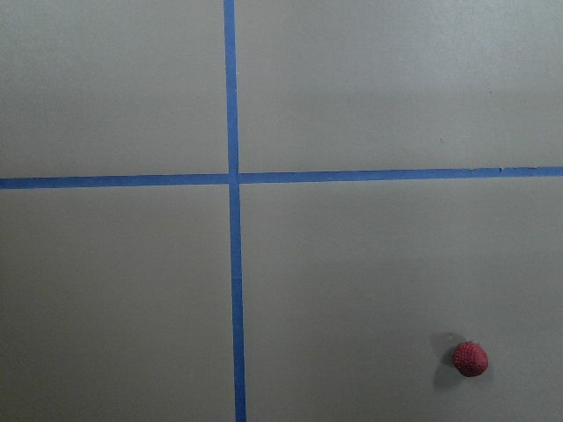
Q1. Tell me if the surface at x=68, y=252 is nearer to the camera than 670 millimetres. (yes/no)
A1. Yes

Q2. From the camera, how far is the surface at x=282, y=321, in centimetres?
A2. 38.5 centimetres, roughly.

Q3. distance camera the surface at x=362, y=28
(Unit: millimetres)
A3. The depth is 402 millimetres.

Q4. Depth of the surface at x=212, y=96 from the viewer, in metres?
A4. Close to 0.388 metres.

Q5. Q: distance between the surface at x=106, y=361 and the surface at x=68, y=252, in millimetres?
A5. The distance is about 105 millimetres.

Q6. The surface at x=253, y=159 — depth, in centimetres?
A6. I'd say 38.8 centimetres.

